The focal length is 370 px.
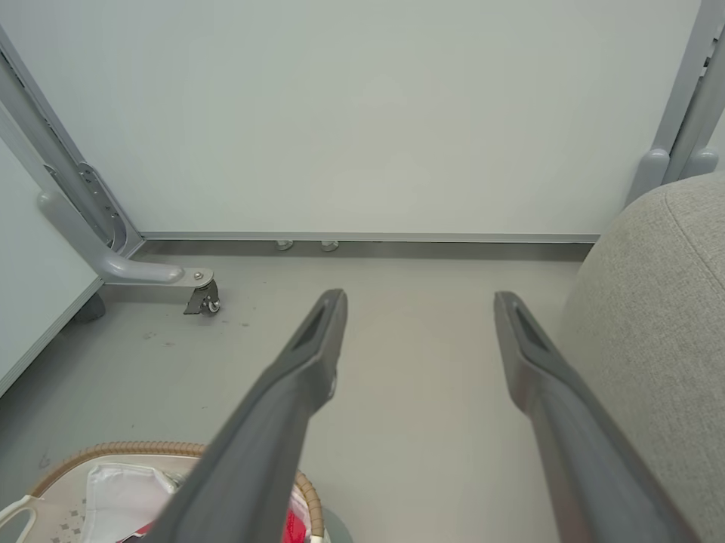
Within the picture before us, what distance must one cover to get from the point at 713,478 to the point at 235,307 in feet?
2.310

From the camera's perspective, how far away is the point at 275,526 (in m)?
0.065

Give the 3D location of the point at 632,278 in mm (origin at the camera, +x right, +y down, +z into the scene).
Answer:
(208, 6, 264)

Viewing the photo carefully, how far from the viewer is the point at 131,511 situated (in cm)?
40.5

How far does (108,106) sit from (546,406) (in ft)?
2.537

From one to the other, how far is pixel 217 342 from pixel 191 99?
395 mm

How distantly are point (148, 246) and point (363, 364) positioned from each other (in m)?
0.638

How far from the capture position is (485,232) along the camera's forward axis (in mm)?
650

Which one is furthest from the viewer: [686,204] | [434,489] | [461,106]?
[461,106]

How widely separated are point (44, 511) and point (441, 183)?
0.619m

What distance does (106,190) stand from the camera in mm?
755

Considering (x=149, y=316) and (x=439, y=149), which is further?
(x=149, y=316)

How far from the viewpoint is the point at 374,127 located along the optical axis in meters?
0.562

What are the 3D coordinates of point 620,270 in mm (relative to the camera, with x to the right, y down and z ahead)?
(211, -1, 281)

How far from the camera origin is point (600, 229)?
599mm

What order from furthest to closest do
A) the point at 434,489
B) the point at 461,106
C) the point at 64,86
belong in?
the point at 64,86 > the point at 461,106 > the point at 434,489

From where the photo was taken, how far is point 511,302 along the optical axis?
0.319ft

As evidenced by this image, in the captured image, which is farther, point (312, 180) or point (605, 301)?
point (312, 180)

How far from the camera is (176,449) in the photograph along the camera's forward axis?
0.379 metres

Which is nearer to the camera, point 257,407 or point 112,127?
point 257,407

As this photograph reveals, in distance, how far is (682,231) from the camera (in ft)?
0.797

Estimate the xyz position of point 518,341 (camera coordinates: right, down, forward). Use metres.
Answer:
(0.036, 0.016, 0.084)

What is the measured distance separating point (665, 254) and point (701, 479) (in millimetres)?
148
